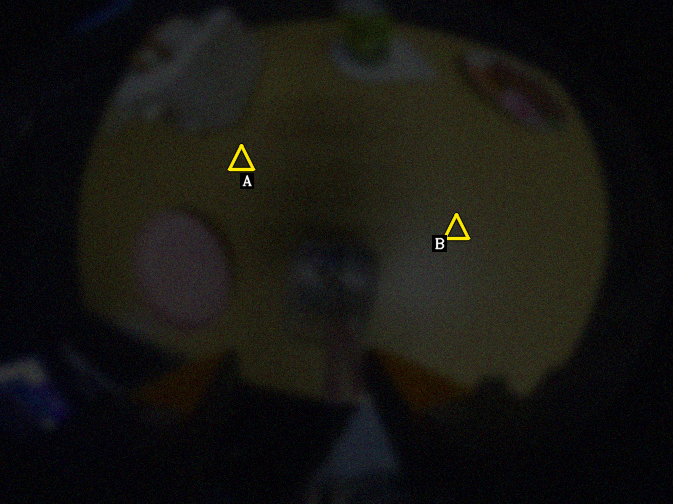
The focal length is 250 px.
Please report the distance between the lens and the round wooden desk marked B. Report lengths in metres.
Approximately 0.279 m.
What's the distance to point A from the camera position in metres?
Approximately 0.311 m.
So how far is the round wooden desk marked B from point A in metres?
Approximately 0.302 m.
